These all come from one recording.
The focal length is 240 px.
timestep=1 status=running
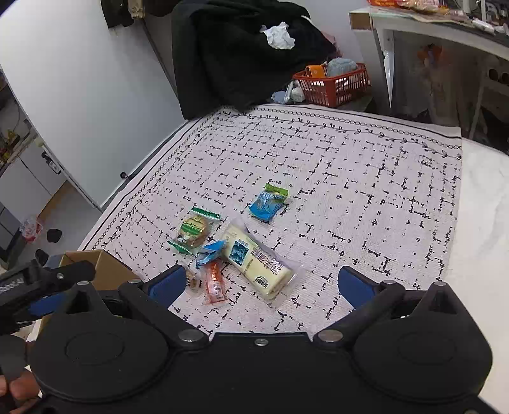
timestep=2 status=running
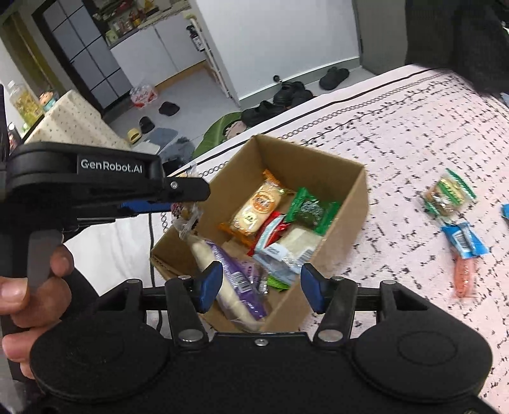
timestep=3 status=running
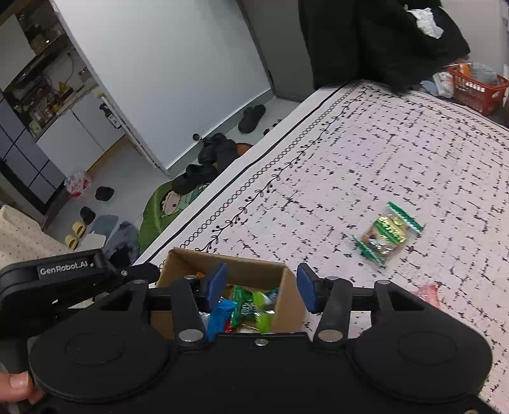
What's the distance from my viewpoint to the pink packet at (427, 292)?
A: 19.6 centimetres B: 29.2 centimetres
A
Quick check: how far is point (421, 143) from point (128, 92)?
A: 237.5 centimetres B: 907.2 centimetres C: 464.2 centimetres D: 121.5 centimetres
D
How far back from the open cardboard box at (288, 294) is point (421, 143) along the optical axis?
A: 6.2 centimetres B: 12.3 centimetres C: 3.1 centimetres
B
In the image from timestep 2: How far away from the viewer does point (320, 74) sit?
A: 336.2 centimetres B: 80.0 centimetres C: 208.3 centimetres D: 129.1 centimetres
D
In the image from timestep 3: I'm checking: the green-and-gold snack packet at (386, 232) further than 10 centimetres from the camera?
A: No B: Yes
B
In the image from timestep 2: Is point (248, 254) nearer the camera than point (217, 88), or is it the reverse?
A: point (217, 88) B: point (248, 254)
B
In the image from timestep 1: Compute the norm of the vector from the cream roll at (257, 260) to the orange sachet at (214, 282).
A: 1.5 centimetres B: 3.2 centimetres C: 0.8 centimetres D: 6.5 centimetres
D
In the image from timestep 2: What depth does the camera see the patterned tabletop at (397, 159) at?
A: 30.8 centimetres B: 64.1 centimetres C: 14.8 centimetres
A
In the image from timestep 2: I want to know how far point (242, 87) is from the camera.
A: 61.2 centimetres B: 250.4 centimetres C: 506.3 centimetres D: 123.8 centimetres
D
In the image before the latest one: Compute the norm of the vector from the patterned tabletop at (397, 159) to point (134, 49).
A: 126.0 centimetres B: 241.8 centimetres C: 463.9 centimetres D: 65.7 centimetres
B
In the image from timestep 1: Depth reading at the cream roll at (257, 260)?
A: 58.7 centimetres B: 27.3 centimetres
B
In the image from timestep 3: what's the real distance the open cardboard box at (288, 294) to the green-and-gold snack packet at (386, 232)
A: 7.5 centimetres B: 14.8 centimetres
B
